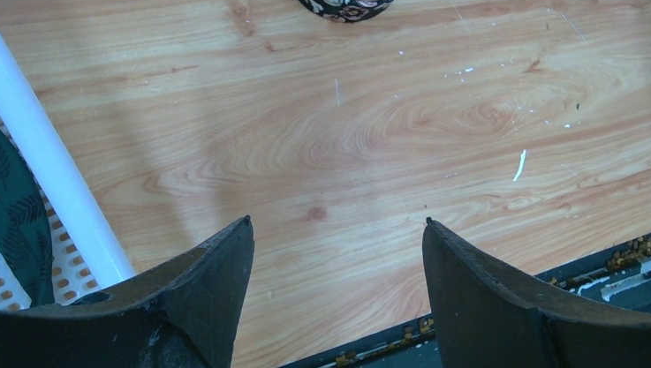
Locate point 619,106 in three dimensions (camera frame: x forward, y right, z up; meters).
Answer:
(0.395, 0.319, 0.084)

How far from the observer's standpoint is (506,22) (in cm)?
36.3

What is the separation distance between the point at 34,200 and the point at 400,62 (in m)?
0.298

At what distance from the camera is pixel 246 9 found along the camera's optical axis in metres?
0.308

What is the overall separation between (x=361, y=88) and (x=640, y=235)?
1.157 feet

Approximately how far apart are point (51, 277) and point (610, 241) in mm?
508

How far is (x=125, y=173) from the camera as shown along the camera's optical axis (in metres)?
0.289

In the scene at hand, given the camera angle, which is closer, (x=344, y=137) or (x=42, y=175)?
(x=42, y=175)

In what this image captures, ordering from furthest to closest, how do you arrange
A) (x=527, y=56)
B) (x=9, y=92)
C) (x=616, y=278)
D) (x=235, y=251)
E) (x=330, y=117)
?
(x=616, y=278) > (x=527, y=56) > (x=330, y=117) > (x=9, y=92) > (x=235, y=251)

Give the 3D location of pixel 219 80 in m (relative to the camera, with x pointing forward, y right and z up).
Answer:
(0.304, -0.083, 0.082)

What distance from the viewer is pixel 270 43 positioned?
313 mm

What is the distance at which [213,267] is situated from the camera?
3.93 inches

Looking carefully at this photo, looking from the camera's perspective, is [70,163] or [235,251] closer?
[235,251]

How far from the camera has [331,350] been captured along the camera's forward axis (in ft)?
1.071

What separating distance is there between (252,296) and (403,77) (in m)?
0.229

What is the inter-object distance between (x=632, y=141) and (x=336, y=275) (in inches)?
14.11

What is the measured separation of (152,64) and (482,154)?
295 mm

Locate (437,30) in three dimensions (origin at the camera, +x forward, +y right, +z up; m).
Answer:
(0.346, 0.104, 0.142)

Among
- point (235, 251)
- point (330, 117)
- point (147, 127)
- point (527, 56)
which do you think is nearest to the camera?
point (235, 251)

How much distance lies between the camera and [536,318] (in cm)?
6.3

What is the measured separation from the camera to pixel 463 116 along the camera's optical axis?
35.2cm

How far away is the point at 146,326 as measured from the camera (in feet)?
0.216

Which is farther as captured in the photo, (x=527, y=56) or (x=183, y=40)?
(x=527, y=56)
